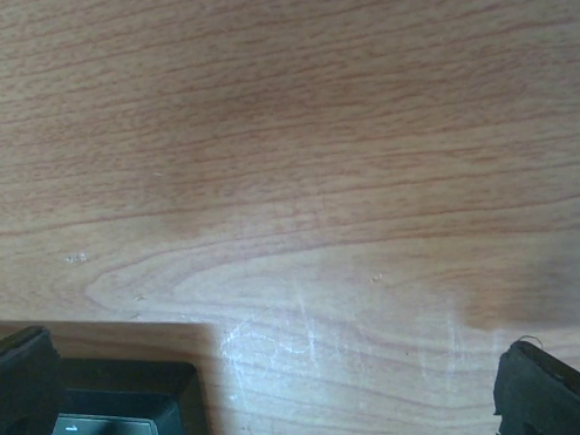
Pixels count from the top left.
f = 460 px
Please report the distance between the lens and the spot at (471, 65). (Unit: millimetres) Approximately 91 mm
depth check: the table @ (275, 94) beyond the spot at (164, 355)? No
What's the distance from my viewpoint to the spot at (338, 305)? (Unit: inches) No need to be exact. Approximately 4 in
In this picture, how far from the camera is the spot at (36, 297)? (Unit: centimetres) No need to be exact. Approximately 13 cm
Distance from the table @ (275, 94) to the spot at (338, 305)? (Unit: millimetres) Approximately 52 mm
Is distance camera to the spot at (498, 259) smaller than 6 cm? No
